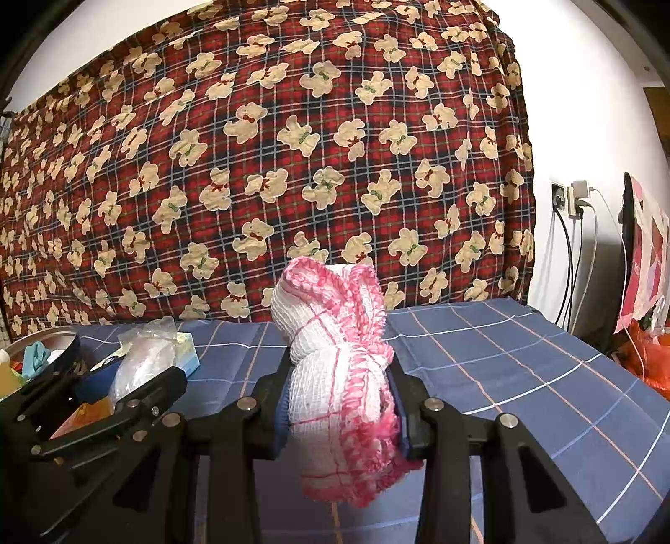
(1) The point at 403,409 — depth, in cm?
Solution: Maybe 7.5 cm.
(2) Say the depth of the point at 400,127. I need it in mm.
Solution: Somewhere near 409 mm.
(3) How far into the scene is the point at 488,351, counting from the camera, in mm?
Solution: Roughly 325 mm.
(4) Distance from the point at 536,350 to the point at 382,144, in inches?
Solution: About 17.2 in, straight-line.
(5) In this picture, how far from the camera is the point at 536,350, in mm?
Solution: Its depth is about 298 mm.
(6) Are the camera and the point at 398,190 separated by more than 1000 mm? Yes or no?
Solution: no
